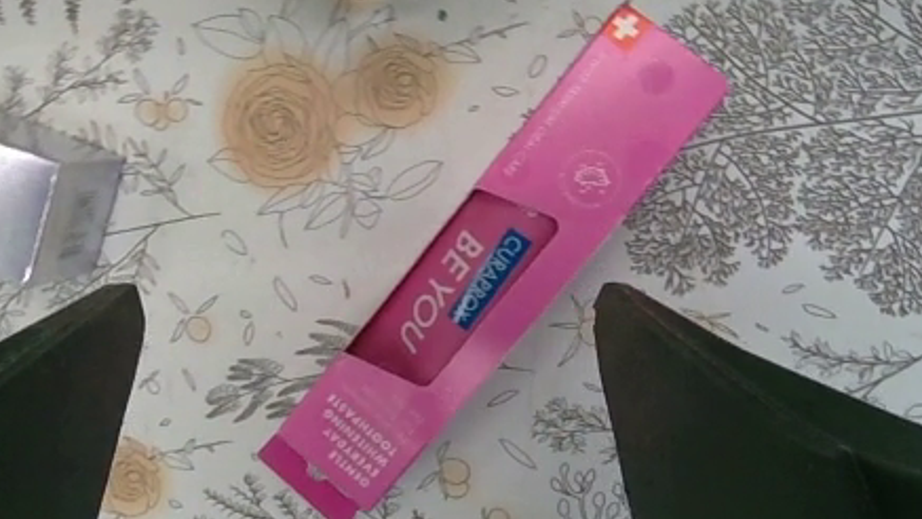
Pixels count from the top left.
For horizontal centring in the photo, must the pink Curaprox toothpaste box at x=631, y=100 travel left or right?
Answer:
left
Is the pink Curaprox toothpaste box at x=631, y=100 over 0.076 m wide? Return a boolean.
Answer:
false
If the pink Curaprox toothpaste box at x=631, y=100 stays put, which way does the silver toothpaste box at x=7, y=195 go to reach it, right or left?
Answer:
right
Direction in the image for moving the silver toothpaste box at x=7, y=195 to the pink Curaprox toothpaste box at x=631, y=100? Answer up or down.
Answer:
up
